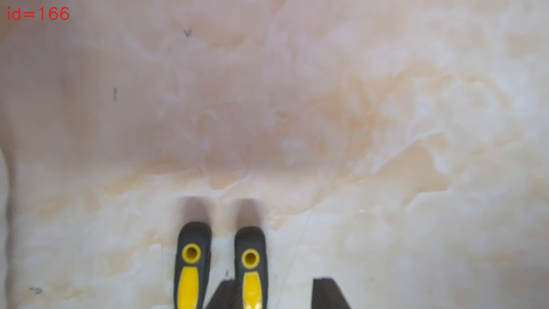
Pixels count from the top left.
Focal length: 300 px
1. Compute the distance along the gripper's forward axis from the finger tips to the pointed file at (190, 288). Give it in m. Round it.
Approximately 0.03m
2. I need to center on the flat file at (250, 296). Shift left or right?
Left
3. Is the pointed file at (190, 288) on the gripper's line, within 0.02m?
No
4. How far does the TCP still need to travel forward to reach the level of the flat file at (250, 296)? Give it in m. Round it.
Approximately 0.03m
